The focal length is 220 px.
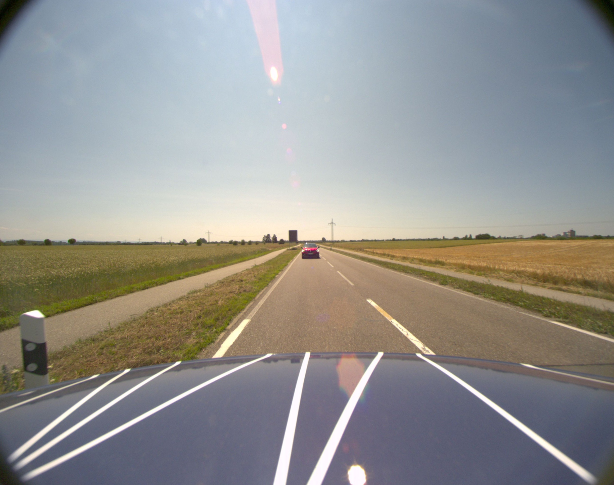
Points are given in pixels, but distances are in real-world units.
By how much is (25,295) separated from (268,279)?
7756 millimetres

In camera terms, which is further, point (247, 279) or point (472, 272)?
point (472, 272)

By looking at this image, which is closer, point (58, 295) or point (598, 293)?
point (58, 295)

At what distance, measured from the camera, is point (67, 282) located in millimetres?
8368

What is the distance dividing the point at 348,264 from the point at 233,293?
10141 mm

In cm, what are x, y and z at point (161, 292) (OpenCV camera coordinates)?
(-636, 206, 937)

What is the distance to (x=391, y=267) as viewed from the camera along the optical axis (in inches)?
532

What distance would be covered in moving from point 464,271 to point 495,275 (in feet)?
5.75

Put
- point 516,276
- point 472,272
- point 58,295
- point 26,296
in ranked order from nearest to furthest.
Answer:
point 26,296, point 58,295, point 516,276, point 472,272

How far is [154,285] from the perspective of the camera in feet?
34.5

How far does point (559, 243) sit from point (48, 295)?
284 feet

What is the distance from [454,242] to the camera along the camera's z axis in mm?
71985

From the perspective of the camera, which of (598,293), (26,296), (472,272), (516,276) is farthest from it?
(472,272)

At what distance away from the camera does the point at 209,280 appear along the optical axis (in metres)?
12.0

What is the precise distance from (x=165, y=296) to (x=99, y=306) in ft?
6.33

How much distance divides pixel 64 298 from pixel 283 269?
943cm

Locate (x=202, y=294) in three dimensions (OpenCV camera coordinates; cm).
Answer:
(-378, 178, 767)

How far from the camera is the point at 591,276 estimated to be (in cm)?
944

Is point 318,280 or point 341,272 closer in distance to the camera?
point 318,280

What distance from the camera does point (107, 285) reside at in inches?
376

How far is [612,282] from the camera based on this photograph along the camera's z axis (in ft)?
27.8

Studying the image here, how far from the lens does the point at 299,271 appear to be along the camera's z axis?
12.5 m

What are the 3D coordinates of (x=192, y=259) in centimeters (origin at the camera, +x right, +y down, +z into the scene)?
(-940, 117, 1755)
